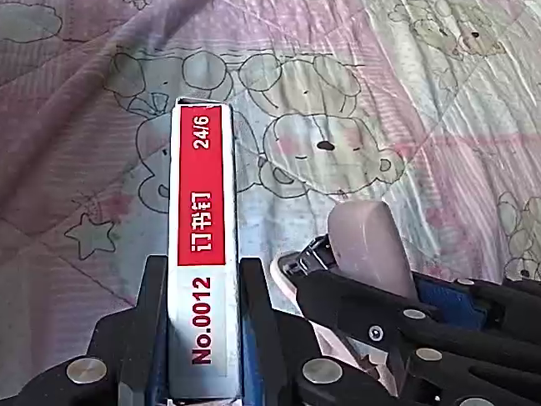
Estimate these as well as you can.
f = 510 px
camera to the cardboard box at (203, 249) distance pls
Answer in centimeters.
It's roughly 10.6 cm from the lens.
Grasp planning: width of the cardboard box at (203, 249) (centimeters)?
I'd estimate 1.4 cm.
